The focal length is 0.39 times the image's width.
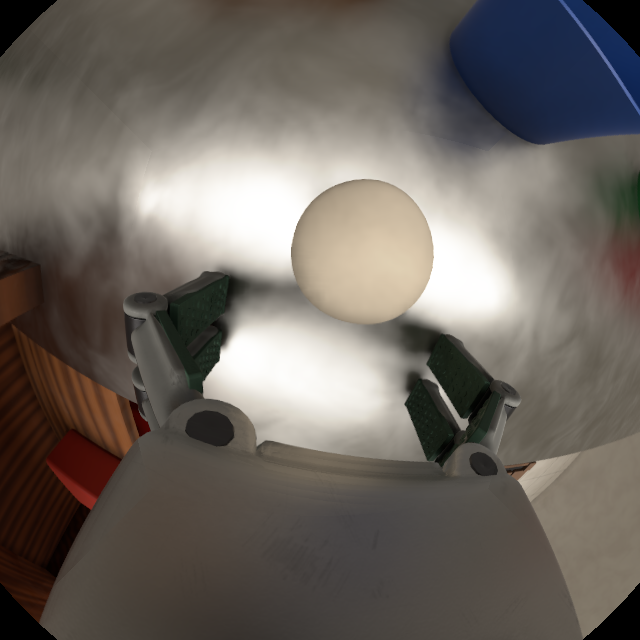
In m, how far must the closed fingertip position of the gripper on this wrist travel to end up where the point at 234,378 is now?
0.062

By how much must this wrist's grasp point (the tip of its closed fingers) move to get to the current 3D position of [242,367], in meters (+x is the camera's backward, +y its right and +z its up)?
(-0.012, -0.050, -0.013)

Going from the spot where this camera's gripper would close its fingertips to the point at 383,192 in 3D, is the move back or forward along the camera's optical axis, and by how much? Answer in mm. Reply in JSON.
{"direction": "back", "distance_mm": 52}

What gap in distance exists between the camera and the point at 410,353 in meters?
0.134

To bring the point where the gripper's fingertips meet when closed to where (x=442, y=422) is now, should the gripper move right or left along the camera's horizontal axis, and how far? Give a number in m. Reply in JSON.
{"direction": "right", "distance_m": 0.053}

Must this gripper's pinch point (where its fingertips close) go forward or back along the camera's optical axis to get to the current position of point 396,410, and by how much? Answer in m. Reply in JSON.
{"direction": "forward", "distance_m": 0.023}

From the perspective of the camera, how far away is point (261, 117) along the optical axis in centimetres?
8.9

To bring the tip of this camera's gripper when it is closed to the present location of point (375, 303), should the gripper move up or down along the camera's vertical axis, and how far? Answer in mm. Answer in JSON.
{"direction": "up", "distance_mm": 20}

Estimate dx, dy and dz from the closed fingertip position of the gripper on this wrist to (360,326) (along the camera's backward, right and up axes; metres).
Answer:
(0.000, 0.017, 0.011)

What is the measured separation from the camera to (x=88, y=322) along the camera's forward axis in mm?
132

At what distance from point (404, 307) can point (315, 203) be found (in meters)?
0.050

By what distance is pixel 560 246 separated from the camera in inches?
4.10

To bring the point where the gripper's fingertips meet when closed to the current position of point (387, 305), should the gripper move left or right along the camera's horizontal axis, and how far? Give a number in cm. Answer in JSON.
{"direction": "right", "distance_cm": 1.9}

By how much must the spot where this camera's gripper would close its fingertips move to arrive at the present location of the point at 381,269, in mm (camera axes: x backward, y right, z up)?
(55, 15, 30)

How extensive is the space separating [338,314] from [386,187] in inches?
1.95

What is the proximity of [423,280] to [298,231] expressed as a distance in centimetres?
4.8

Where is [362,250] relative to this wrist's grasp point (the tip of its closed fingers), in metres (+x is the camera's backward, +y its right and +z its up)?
(0.056, 0.009, 0.036)

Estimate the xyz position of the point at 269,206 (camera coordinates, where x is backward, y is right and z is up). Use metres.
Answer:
(-0.106, -0.023, 0.053)

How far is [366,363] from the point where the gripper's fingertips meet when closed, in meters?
0.026

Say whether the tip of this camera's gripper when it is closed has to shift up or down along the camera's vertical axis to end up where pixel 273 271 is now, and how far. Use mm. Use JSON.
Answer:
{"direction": "up", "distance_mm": 38}
